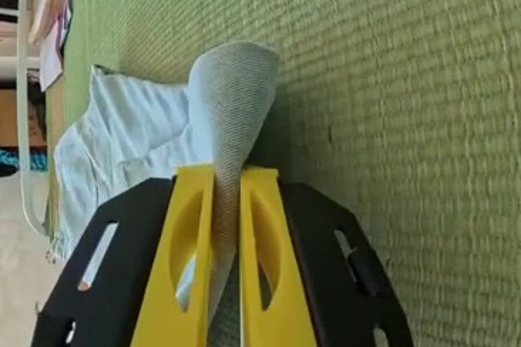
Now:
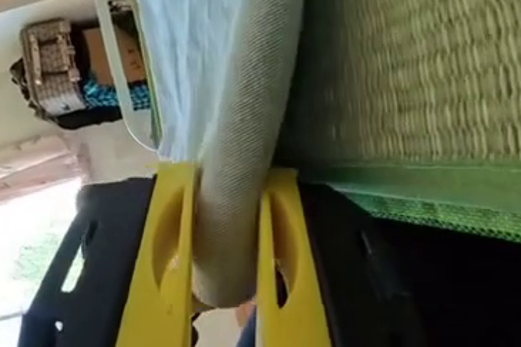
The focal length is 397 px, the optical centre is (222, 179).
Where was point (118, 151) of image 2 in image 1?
[0, 205]
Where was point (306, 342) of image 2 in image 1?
moved
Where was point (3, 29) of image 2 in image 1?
out of view
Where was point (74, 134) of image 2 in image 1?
out of view
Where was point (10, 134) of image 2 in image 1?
out of view
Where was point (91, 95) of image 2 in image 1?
out of view
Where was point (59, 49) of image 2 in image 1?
out of view
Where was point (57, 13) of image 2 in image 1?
out of view
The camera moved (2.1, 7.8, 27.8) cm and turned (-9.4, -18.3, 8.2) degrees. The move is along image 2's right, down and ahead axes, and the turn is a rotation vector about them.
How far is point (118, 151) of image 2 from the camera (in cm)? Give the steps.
In image 1: (0, 205)
Lens distortion: too large to triangulate
Depth: about 257.1 cm
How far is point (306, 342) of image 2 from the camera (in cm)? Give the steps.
In image 1: it moved, so can't triangulate
Depth: about 6.9 cm
